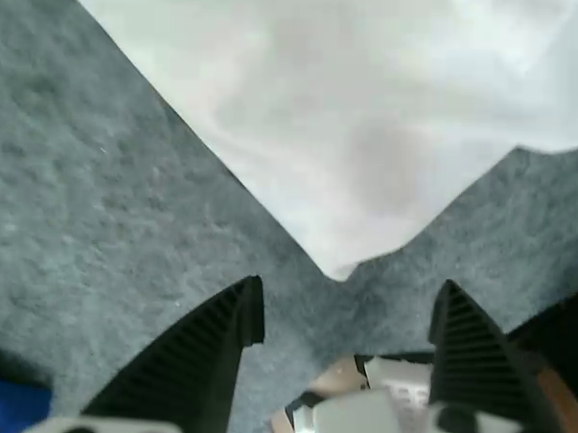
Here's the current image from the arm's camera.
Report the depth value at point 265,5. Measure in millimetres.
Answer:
152 millimetres
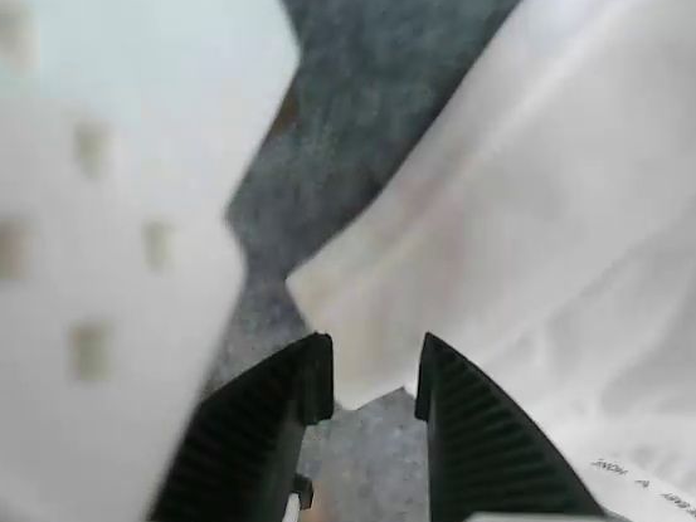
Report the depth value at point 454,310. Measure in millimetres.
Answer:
157 millimetres
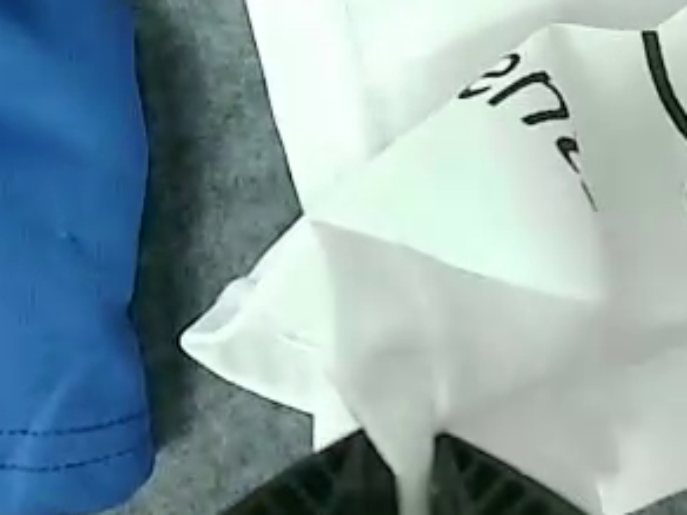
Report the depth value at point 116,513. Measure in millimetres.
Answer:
237 millimetres
